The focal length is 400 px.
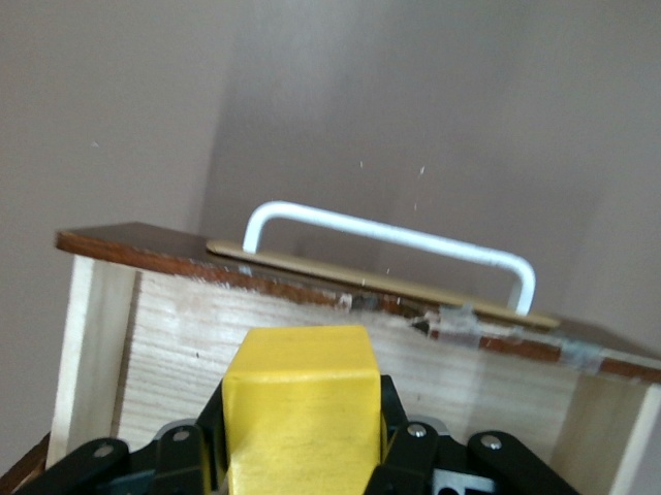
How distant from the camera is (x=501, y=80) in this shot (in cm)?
34.6

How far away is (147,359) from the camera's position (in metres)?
0.257

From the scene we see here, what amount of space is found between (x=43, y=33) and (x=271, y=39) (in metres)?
0.191

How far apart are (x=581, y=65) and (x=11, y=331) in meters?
0.576

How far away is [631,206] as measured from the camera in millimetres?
370

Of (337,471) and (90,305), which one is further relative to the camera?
(90,305)

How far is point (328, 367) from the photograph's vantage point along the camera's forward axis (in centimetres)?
13.7

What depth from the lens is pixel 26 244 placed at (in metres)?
0.364

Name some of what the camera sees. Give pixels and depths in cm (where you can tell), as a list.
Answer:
- yellow block [300,407]: 13.3 cm
- white handle [399,236]

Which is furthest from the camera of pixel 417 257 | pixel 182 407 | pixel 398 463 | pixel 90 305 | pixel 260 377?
pixel 417 257

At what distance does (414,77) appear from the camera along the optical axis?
0.345 meters

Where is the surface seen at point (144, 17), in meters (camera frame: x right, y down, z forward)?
(-0.159, -0.195, 0.333)

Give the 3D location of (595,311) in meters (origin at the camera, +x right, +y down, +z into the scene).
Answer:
(0.258, 0.062, 0.390)

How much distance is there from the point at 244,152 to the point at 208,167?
0.036 m

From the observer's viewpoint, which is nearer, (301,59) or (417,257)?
(301,59)

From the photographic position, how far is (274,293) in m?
0.185

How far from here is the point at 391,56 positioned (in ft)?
1.120

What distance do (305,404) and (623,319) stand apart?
1.293 ft
